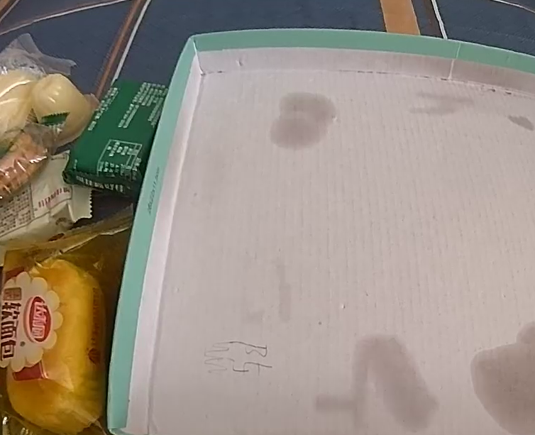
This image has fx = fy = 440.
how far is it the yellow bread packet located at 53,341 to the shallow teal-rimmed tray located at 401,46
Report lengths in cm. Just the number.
24.9

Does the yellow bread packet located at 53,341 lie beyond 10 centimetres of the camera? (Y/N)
Y.

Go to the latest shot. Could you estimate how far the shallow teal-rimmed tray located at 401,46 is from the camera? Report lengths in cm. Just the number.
25.3

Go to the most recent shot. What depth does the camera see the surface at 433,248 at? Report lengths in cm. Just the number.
19.9

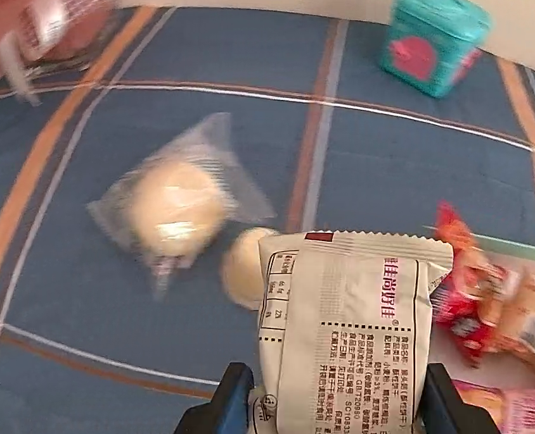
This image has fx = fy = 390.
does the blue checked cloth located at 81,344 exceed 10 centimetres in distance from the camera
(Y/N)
Y.

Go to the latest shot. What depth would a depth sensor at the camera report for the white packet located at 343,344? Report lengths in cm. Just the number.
10.3

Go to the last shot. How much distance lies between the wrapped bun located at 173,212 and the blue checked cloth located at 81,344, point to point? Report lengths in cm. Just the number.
9.8

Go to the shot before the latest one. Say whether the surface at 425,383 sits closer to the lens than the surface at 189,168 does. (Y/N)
Y.

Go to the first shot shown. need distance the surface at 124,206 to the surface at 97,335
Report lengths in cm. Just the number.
8.4

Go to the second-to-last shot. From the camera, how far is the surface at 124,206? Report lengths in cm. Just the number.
22.9

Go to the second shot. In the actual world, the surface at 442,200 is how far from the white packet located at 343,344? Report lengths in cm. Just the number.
19.7

